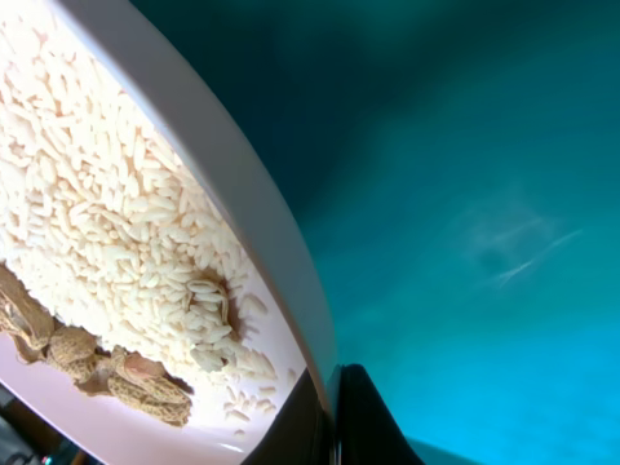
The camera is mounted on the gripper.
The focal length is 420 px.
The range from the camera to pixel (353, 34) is 11.0 centimeters.
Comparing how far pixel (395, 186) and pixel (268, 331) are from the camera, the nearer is pixel (268, 331).
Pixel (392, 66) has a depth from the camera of 11.1 centimeters.
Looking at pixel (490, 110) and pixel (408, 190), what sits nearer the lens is pixel (490, 110).
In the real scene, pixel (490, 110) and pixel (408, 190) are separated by 3.5 centimeters, point to point.
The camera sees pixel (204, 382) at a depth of 12.9 centimeters.
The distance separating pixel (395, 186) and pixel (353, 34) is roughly 4.7 centimeters.
